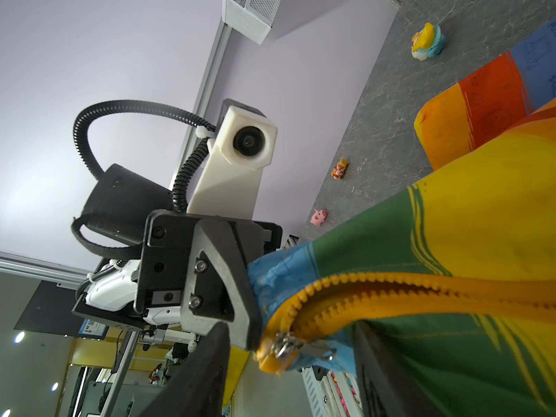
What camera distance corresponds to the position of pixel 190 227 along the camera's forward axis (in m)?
0.151

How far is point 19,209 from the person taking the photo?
0.627 metres

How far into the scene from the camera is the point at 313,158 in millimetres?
681

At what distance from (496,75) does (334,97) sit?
0.418 metres

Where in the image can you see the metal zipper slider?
[294, 348]

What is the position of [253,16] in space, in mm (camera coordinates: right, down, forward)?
(-47, -349, 445)

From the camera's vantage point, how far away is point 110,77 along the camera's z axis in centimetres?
56.9

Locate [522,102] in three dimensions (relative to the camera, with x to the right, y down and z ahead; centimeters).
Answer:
(27.2, -11.0, 24.1)

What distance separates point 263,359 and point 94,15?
0.751 meters

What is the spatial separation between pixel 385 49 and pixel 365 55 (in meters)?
0.066

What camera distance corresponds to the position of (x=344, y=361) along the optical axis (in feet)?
0.309

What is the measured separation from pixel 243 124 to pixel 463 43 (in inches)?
16.51

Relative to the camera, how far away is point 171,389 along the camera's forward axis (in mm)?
63

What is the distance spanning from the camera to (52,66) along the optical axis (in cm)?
54.8

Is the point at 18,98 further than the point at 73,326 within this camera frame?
No

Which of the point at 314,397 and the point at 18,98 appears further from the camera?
the point at 18,98

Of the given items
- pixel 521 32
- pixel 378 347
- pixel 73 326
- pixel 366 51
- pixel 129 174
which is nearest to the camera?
pixel 378 347

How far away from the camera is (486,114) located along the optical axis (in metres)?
0.267

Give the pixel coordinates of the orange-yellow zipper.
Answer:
(405,288)
